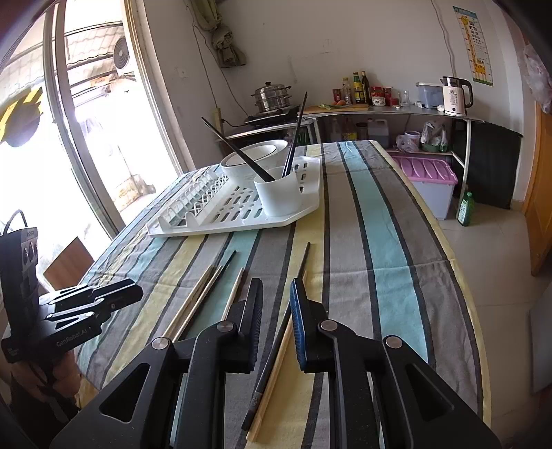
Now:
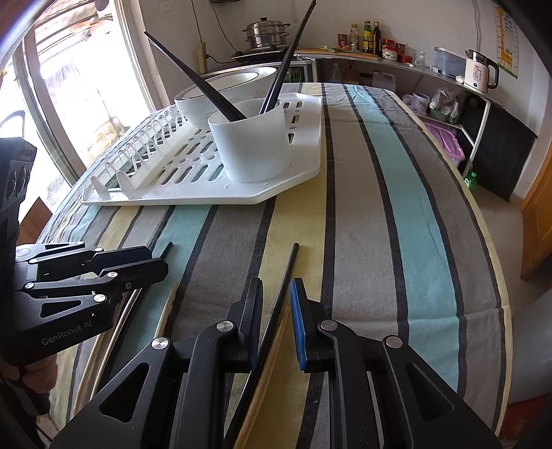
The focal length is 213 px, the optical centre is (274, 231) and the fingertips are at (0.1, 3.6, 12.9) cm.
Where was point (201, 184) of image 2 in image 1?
[250, 219]
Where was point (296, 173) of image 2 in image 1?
[305, 208]
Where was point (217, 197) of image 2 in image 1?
[261, 223]
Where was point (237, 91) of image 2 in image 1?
[266, 161]
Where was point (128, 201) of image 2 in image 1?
[195, 232]
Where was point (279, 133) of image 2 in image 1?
[295, 187]
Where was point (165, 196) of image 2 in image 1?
[225, 227]
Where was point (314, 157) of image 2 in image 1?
[315, 199]
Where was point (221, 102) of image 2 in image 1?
[258, 169]
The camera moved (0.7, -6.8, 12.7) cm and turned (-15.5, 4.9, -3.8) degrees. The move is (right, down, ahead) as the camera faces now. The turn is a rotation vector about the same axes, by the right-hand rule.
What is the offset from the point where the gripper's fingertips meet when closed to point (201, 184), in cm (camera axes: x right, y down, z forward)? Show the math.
Match in image 1: (250, 219)
Lens distortion: too large to triangulate
Estimated depth ≈ 19.9 cm
Right of the camera ≈ -7.2 cm
Down from the camera ≈ -4.7 cm
From the fingertips = (right, down, depth) − fingertips = (-7.2, -4.7, 19.9) − (0.1, 3.6, 12.9) = (-7.3, -8.3, 7.0) cm
If I closed now, would that point be between the fingertips? no
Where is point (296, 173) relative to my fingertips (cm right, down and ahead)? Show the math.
Match in image 1: (305, 208)
Lens distortion: small
With the camera's turn undone = (305, 208) rotated by (15.5, -4.9, 3.8) degrees = (291, 149)
Shift in y = 149 − 173 = -24 px
Pixels from centre = 149 − 231 = -82 px
Depth = (focal length × move down − pixels from centre × move ahead) ÷ shift = (213 × (-6.8) − (-82) × 12.7) ÷ (-24) = (-1448.4 − (-1041.4)) ÷ (-24) = -407 ÷ (-24) = 17.0 cm
Right of the camera = (x − centre x) × depth ÷ focal length = (296 − 274) × 17.0 ÷ 213 = 1.8 cm
Down from the camera = (y − centre y) × depth ÷ focal length = (173 − 231) × 17.0 ÷ 213 = -4.6 cm
From the fingertips = (right, down, depth) − fingertips = (1.8, -4.6, 17.0) − (0.1, 3.6, 12.9) = (1.7, -8.2, 4.1) cm
If I closed now, would that point be between the fingertips? no
